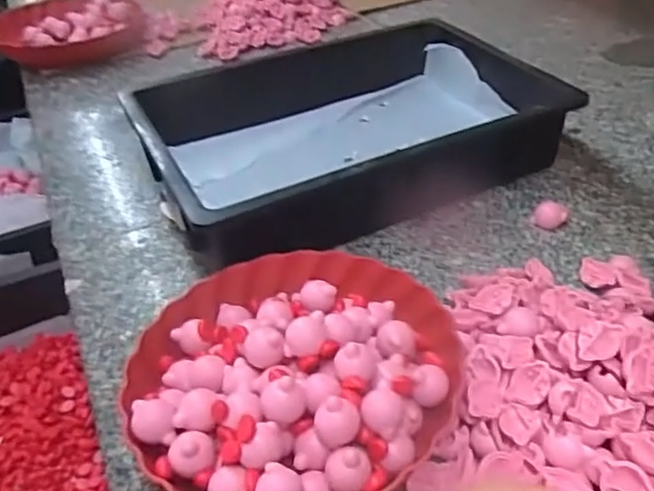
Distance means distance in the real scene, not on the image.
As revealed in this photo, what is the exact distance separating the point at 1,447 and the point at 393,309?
521 millimetres

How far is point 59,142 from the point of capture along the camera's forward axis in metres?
0.83

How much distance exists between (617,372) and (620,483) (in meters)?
0.08

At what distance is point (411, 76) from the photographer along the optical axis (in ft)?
2.84

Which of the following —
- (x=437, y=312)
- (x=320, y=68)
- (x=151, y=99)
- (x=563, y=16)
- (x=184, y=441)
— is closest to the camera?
(x=184, y=441)

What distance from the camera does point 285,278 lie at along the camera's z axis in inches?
21.57

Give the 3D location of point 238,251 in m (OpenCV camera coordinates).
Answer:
(-0.079, 0.005, 0.570)

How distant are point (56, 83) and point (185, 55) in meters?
0.20

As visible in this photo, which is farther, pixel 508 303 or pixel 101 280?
pixel 101 280

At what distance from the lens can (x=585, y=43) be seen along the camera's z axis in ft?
3.15

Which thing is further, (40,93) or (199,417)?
(40,93)

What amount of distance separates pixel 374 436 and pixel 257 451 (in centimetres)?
7.4

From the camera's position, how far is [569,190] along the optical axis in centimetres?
66.6

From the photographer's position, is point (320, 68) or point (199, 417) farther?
point (320, 68)

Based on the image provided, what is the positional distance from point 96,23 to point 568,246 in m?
0.85

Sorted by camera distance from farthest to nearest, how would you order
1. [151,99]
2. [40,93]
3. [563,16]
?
1. [563,16]
2. [40,93]
3. [151,99]

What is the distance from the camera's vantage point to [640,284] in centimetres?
52.6

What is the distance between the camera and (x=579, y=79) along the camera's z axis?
0.86m

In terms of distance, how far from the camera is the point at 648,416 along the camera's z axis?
40.9 cm

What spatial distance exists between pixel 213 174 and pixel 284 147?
0.10 m

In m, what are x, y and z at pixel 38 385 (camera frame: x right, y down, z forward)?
(-0.346, 0.170, 0.777)

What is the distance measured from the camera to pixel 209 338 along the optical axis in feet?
1.62

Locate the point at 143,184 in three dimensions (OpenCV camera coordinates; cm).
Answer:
(-20.7, -6.9, 73.1)
